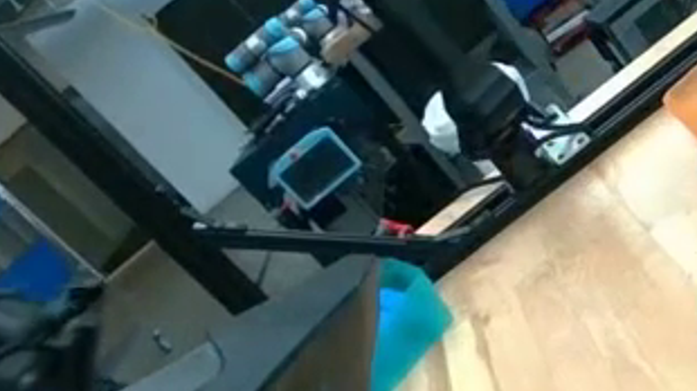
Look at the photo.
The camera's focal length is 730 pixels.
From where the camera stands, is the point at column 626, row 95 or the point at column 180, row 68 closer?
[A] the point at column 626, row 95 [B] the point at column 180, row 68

[A] the point at column 626, row 95

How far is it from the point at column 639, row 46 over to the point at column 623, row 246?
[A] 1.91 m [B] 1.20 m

[A] 1.91 m

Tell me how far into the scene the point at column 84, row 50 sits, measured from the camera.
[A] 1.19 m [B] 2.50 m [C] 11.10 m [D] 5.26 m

[D] 5.26 m

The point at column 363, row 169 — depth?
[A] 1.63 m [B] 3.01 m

[B] 3.01 m

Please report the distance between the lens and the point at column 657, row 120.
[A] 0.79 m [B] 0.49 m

[A] 0.79 m

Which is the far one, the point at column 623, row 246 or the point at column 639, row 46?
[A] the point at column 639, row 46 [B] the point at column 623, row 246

[A] the point at column 639, row 46

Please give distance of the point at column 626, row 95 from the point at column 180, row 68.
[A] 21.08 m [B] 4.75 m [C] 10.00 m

[B] 4.75 m

